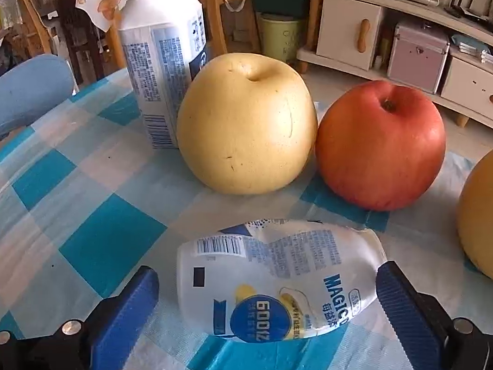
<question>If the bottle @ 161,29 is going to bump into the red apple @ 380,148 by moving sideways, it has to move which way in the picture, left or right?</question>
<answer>right</answer>
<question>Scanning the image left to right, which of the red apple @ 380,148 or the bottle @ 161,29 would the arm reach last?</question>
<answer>the red apple</answer>
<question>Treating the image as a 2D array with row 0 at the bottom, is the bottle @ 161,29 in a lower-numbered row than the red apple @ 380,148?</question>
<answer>no</answer>
